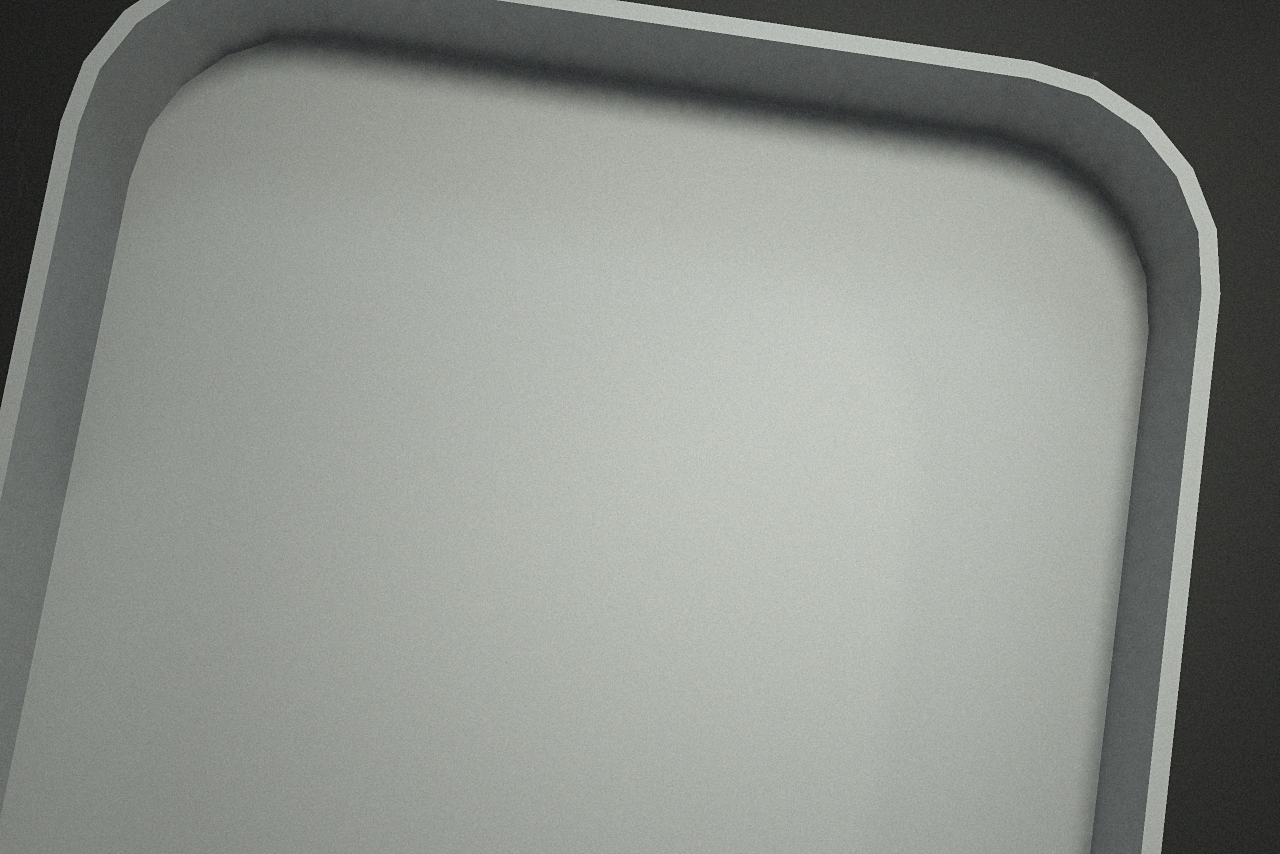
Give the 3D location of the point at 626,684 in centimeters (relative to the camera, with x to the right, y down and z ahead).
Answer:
(-0.2, 4.5, 32.0)

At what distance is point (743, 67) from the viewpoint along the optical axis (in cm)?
32.1

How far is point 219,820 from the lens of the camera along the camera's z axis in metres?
0.32

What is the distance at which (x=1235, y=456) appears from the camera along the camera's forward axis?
33.0cm

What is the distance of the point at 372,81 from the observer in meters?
0.34

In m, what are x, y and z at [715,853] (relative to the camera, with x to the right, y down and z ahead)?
(0.013, 0.074, 0.316)

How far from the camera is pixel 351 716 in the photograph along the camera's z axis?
0.32 m

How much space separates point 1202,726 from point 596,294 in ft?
0.44

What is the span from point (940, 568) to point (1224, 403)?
6.1cm

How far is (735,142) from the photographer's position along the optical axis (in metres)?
0.34

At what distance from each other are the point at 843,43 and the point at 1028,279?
0.06m

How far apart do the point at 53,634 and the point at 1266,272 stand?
229 mm

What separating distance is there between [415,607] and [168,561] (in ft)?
0.15

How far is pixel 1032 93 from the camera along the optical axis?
311mm

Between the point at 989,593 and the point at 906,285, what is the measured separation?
5.8 cm

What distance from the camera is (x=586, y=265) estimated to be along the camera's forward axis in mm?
332

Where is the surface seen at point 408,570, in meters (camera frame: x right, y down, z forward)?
(-0.041, 0.026, 0.323)

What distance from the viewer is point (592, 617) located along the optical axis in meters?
0.32
